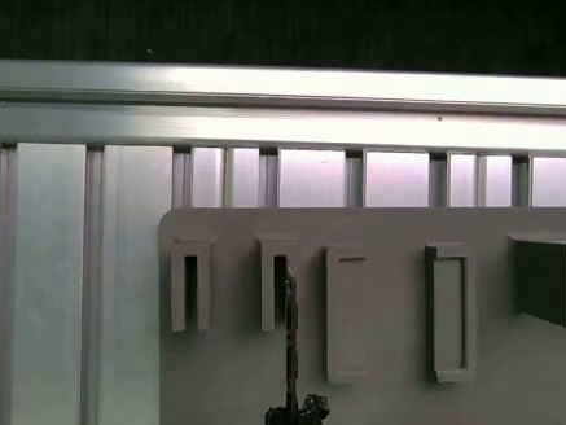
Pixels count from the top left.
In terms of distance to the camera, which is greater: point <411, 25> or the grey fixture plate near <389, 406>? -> Point <411, 25>.
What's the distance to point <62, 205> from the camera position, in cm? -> About 22.6 centimeters.
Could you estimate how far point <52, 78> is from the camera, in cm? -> About 22.4 centimeters.
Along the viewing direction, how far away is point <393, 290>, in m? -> About 0.233 meters.
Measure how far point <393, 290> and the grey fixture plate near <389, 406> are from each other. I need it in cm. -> About 5.2 centimeters.
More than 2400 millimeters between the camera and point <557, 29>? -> No.
